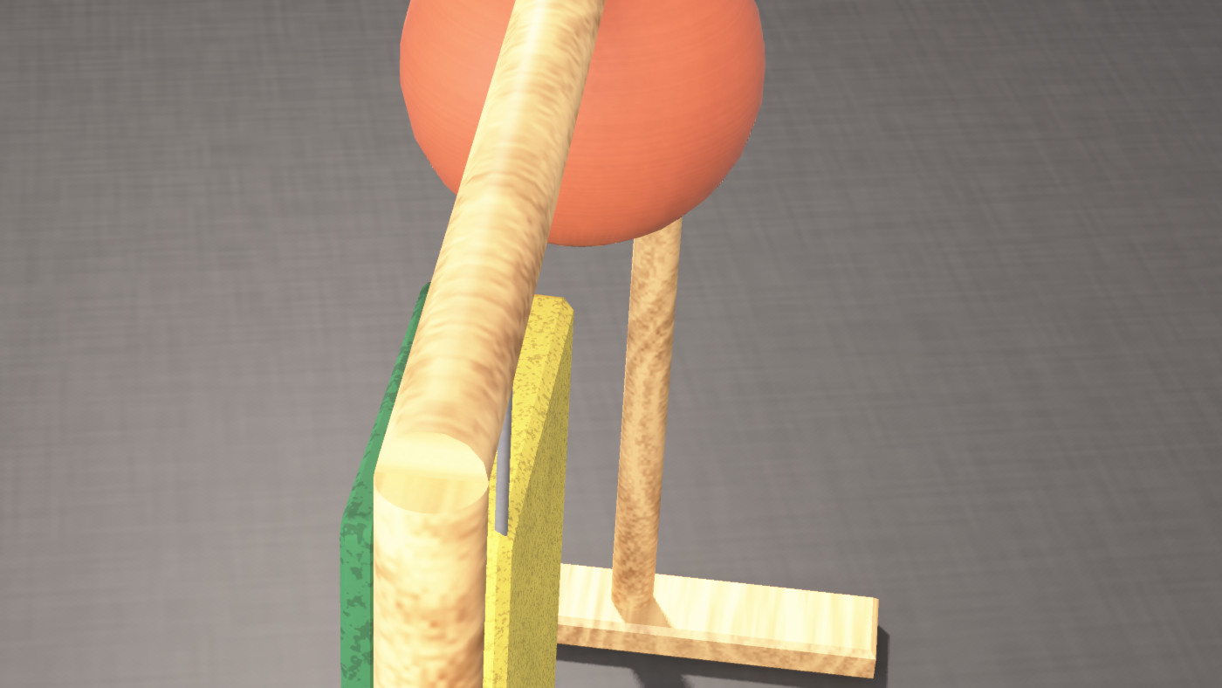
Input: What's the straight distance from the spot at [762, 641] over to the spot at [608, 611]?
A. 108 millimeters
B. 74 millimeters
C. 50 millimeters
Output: C. 50 millimeters
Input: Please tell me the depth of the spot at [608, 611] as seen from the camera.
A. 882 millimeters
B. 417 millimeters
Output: A. 882 millimeters
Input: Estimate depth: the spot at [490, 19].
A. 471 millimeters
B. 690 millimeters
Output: A. 471 millimeters
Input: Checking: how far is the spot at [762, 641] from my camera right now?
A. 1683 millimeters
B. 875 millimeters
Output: B. 875 millimeters
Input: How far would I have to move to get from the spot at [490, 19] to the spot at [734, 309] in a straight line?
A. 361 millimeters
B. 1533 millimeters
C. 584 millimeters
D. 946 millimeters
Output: C. 584 millimeters
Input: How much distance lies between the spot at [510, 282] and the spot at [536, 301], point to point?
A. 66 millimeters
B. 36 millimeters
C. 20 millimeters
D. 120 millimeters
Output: D. 120 millimeters
